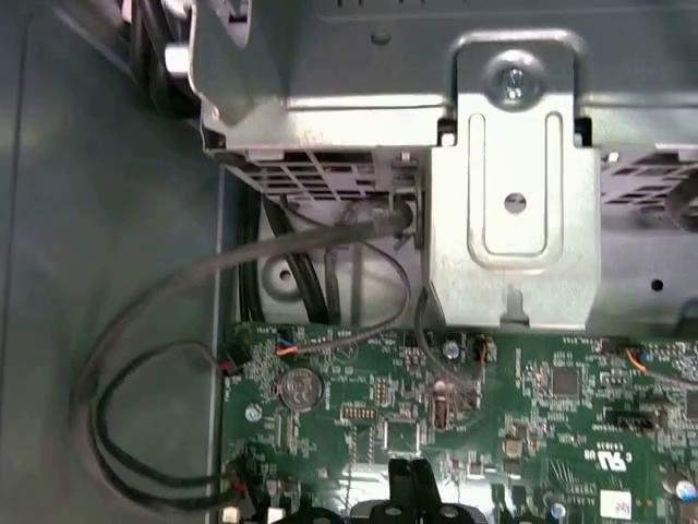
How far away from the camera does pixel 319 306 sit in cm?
22.3

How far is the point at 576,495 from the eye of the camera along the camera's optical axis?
194mm

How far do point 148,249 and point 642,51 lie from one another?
16.7 cm

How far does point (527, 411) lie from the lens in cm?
19.9

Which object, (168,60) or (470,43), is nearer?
(168,60)

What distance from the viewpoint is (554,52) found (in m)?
0.13

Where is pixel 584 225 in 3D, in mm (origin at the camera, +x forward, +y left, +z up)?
(122, -67, 12)

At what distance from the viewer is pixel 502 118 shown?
0.13 m

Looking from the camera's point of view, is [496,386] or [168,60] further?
[496,386]

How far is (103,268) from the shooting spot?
12.8cm

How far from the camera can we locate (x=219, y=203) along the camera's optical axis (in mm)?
210

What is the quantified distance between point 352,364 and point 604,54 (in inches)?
6.09

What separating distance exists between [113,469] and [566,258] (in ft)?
0.47

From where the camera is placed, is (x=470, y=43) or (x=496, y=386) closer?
(x=470, y=43)

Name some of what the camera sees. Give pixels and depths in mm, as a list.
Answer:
- green board [524, 394]: 199 mm
- metal bracket [513, 218]: 125 mm

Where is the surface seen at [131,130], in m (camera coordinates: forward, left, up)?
(0.141, 0.071, 0.044)

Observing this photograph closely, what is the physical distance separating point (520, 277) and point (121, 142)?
128mm

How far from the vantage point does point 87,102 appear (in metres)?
0.12
